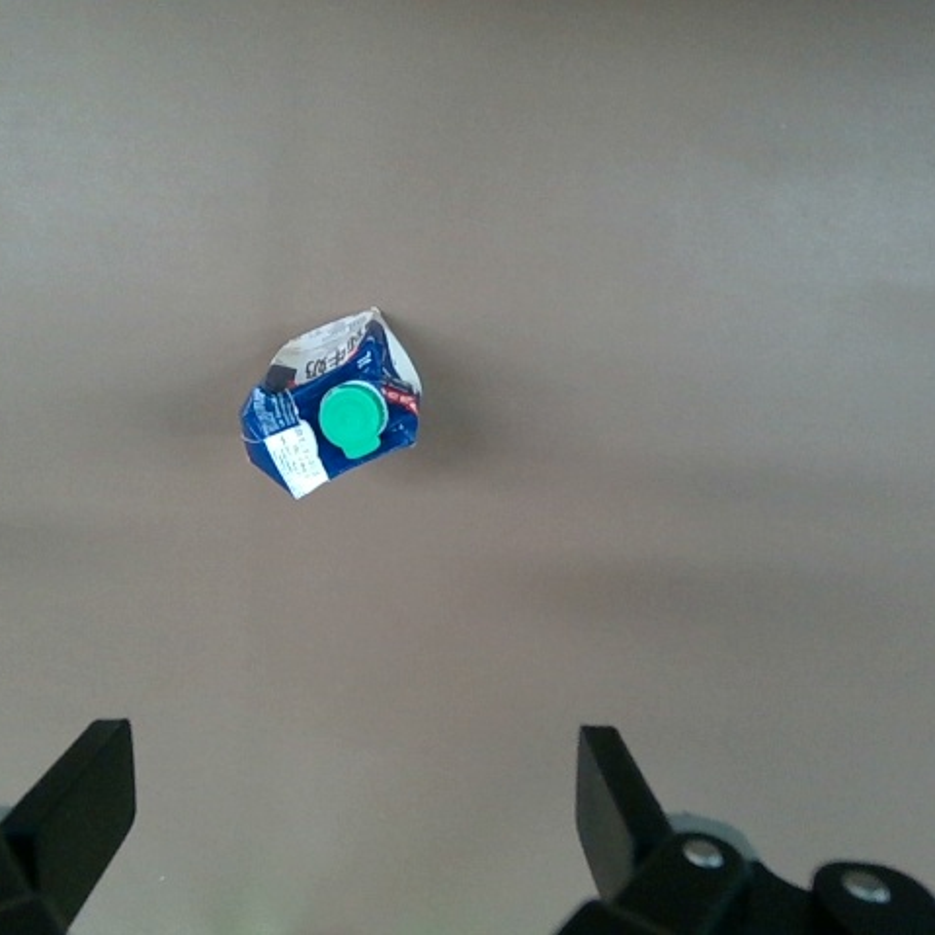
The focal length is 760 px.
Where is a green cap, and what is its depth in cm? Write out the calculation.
Location: (354, 418)
Edges: (353, 381), (353, 457)
Size in the image = 457 - 381 = 76 px
Real size ≈ 3.8 cm
Distance = focal length * real size / size in the image = 760 * 3.8 / 76 = 38.0 cm
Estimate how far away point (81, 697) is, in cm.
62.1
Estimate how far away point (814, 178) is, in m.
0.532
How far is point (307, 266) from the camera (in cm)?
54.2
